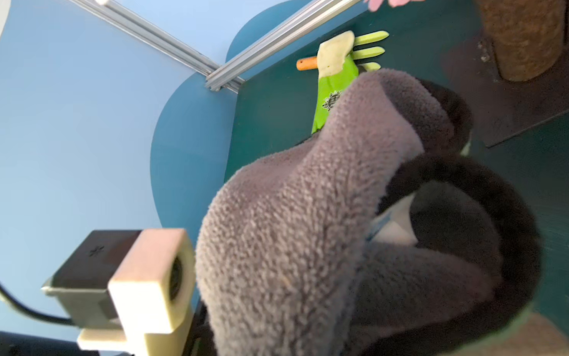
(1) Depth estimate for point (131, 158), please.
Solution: 0.648 meters.
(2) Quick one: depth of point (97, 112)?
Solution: 0.600 meters.
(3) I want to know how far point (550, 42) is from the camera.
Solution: 0.272 meters.
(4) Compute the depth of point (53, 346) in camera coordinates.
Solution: 0.149 meters.
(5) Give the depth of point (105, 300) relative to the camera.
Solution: 0.092 meters.
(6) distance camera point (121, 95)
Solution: 0.637 meters.
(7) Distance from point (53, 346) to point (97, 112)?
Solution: 0.596 meters.
